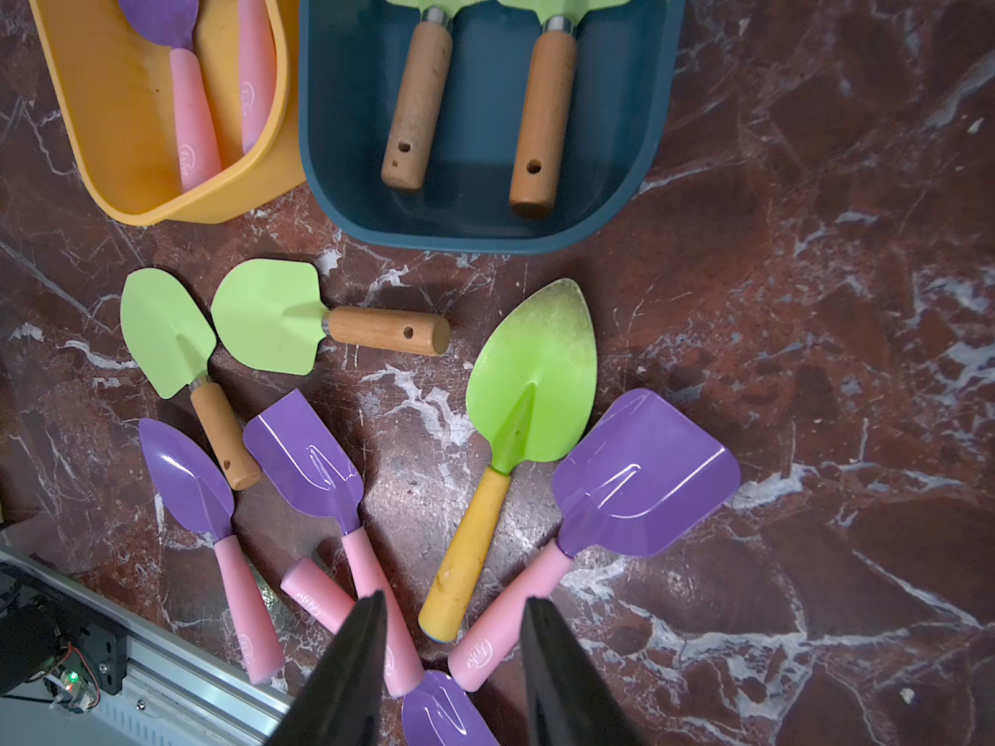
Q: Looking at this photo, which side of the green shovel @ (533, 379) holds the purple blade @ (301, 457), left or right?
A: Left.
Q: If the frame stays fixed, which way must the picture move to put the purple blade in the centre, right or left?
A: Right.
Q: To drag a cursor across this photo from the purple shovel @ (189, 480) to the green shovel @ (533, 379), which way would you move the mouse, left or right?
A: Right.
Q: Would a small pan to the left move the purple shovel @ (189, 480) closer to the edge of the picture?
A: No.
